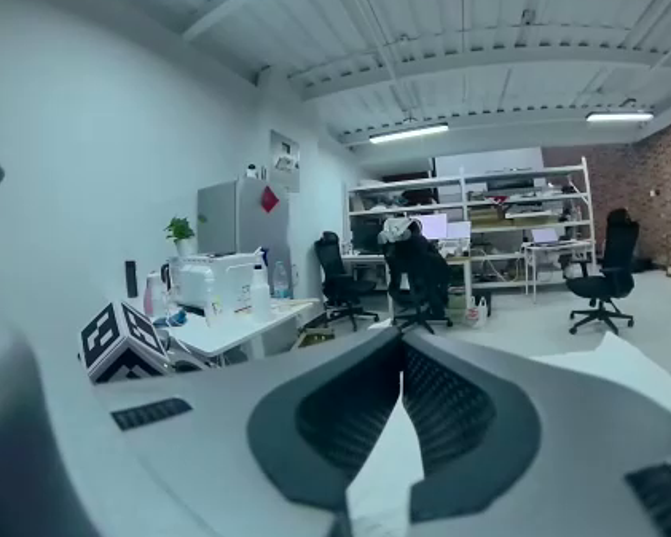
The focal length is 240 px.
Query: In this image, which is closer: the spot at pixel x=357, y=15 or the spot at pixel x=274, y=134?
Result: the spot at pixel x=357, y=15
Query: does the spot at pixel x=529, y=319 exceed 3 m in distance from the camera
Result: no
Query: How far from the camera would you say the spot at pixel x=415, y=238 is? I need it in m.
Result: 2.05 m
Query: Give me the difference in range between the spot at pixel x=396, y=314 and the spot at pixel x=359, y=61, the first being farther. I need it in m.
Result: 0.87 m
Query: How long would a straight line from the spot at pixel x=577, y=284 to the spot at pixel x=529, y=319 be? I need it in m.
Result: 0.66 m
